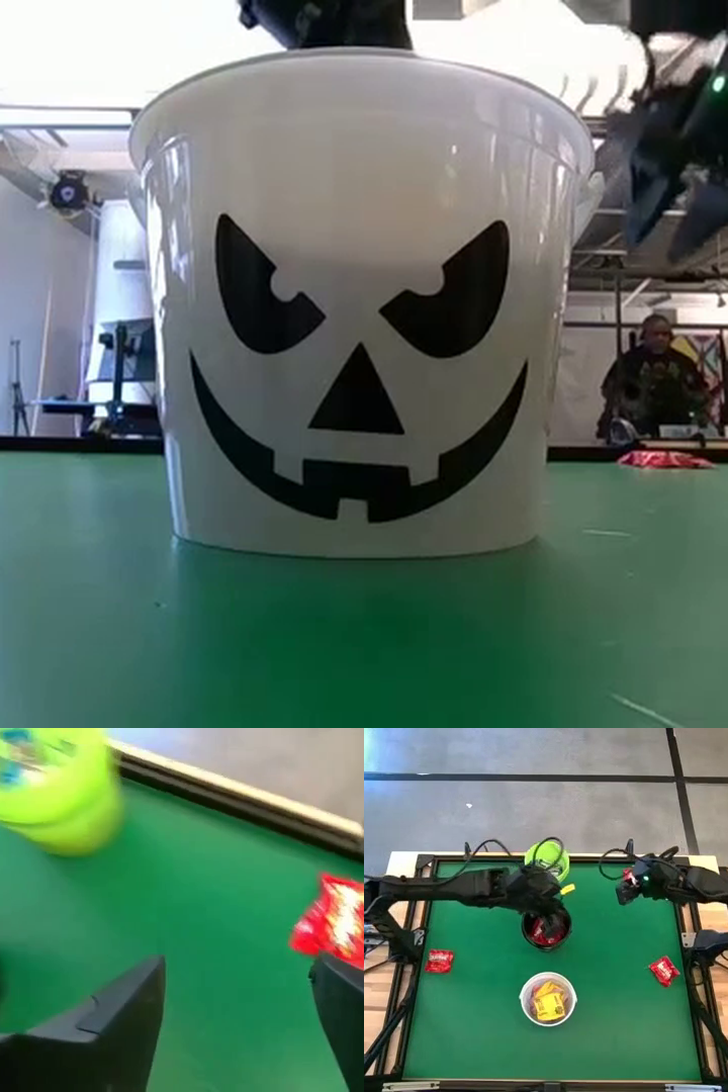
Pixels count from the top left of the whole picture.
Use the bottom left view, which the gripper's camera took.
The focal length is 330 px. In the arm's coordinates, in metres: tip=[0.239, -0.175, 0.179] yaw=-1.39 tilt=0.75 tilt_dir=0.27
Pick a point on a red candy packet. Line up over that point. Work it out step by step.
Red candy packet: at (342, 925)
Going straight down, the gripper lands at: (242, 1013)
Error right in the picture ≈ 0.092 m
Error up in the picture ≈ 0.075 m
Picture right, in the arm's axes = (cos(yaw), sin(yaw)) = (cos(-1.39), sin(-1.39)) = (0.180, -0.984)
Picture up, in the arm's axes = (-sin(yaw), cos(yaw)) = (0.984, 0.180)
Move = error right * picture right + error up * picture up = 0.092 * (0.180, -0.984) + 0.075 * (0.984, 0.180) = (0.090, -0.077) m
New position = tip + move = (0.239, -0.175) + (0.090, -0.077) = (0.329, -0.252) m
Distance to move = sqrt(0.090^2 + (-0.077)^2) = 0.118 m
Lined up already (within 0.02 m)? 0.118 >= 0.02, so no
